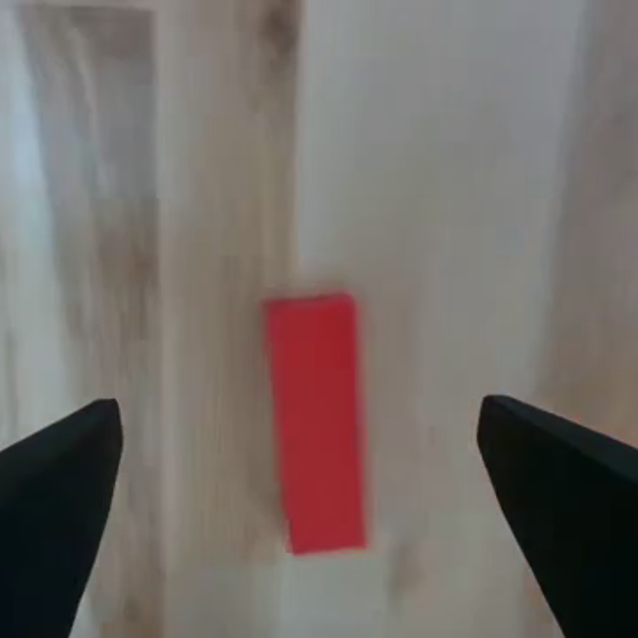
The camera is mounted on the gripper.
Q: how far are the fingertips from the red bar at pixel (314, 422)?
3.2 inches

